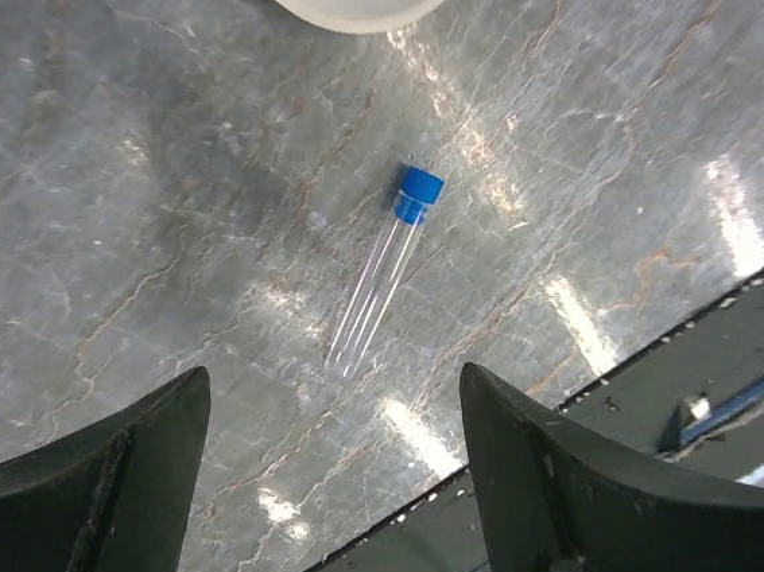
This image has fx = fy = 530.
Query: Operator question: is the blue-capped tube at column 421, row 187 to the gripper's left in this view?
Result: no
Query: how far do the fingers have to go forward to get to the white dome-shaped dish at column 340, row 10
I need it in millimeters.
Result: 67 mm
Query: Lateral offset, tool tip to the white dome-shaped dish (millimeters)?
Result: 2 mm right
